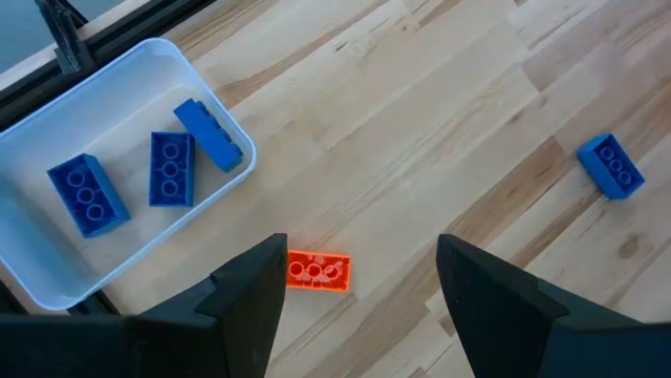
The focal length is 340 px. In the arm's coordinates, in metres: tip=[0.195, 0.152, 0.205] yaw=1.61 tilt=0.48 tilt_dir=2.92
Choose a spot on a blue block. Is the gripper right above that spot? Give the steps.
Blue block: pixel (80, 180)
Going straight down, the gripper lands at: (319, 237)
Error right in the picture ≈ -0.201 m
Error up in the picture ≈ 0.048 m
Picture right, in the arm's axes = (cos(yaw), sin(yaw)) = (cos(1.61), sin(1.61)) = (-0.039, 0.999)
Picture up, in the arm's axes = (-sin(yaw), cos(yaw)) = (-0.999, -0.039)
Move = error right · picture right + error up · picture up = -0.201 · (-0.039, 0.999) + 0.048 · (-0.999, -0.039) = (-0.040, -0.203) m
Goal = tip + move = (0.195, 0.152) + (-0.040, -0.203) = (0.155, -0.051) m
Distance to move = √((-0.040)² + (-0.203)²) = 0.207 m
Lined up (within 0.02 m)? 0.207 ≥ 0.02, so no
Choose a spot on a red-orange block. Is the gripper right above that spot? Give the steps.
Red-orange block: pixel (320, 271)
Going straight down, the gripper lands at: (319, 237)
Error right in the picture ≈ 0.000 m
Error up in the picture ≈ -0.030 m
Picture right, in the arm's axes = (cos(yaw), sin(yaw)) = (cos(1.61), sin(1.61)) = (-0.039, 0.999)
Picture up, in the arm's axes = (-sin(yaw), cos(yaw)) = (-0.999, -0.039)
Move = error right · picture right + error up · picture up = 0.000 · (-0.039, 0.999) + (-0.030) · (-0.999, -0.039) = (0.030, 0.001) m
Goal = tip + move = (0.195, 0.152) + (0.030, 0.001) = (0.225, 0.153) m
Distance to move = √(0.030² + 0.001²) = 0.030 m
Lined up (within 0.02 m)? 0.030 ≥ 0.02, so no
